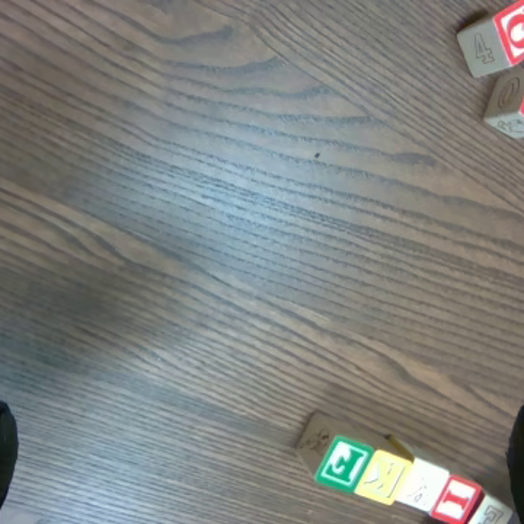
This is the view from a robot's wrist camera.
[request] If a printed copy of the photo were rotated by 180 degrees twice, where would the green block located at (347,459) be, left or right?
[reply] right
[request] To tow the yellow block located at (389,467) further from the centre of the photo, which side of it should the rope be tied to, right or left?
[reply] right
